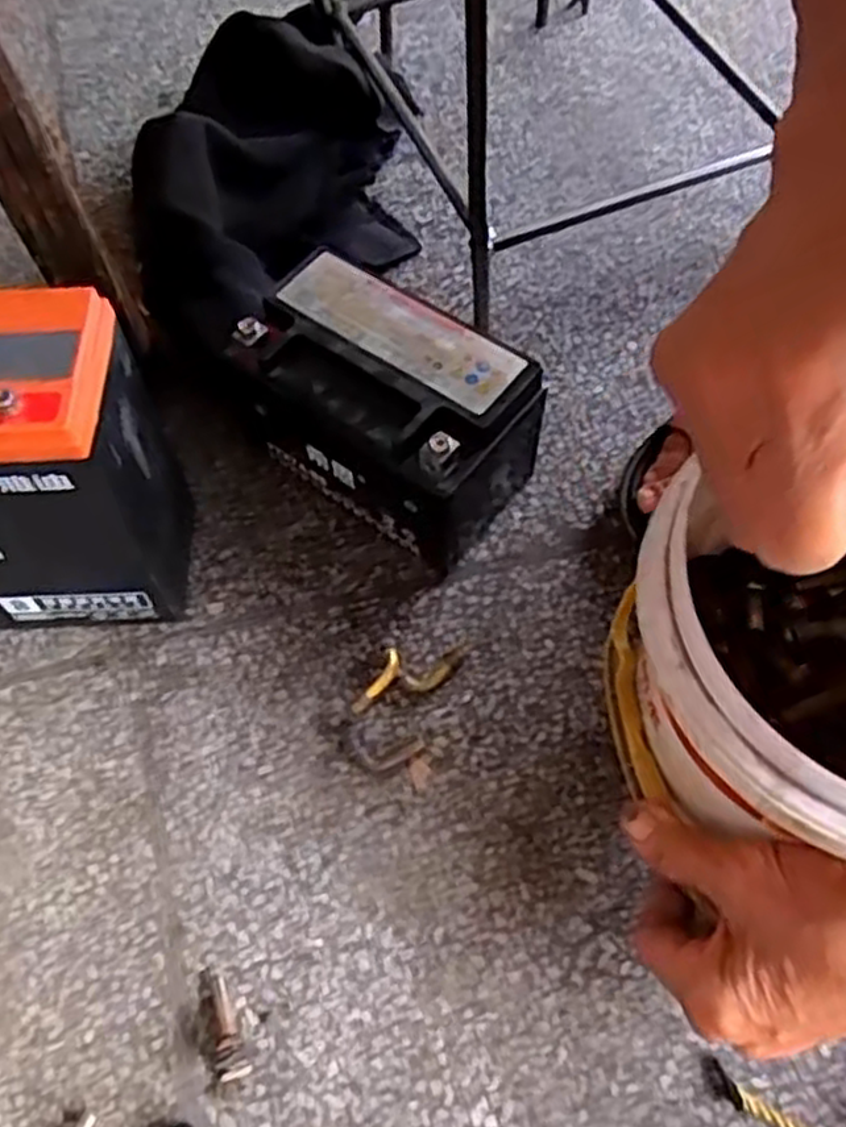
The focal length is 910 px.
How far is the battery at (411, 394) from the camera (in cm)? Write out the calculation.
Endpoints: (265, 302), (523, 486)
Actual size ≈ 17.0 cm
Apparent size = √((523 - 265)² + (486 - 302)²) = 317 px
Distance from the camera = focal length × actual size / apparent size = 910 × 17.0 / 317 = 48.8 cm
